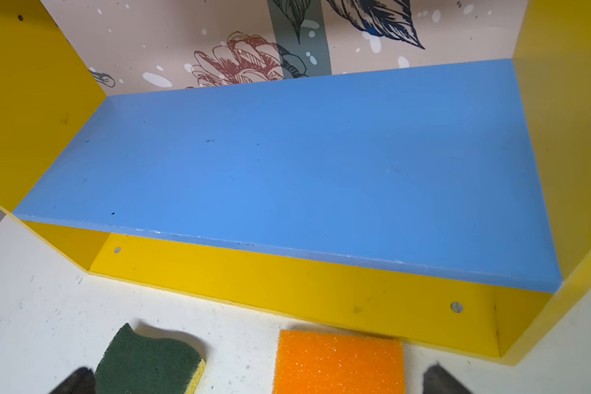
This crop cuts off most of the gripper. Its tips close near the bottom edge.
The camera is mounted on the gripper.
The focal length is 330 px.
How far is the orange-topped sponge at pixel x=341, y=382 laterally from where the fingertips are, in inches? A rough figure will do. 3 in right
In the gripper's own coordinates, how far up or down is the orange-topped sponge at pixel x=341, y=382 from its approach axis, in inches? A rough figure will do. 7 in down
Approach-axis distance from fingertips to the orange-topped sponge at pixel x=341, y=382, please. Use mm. Approximately 128 mm
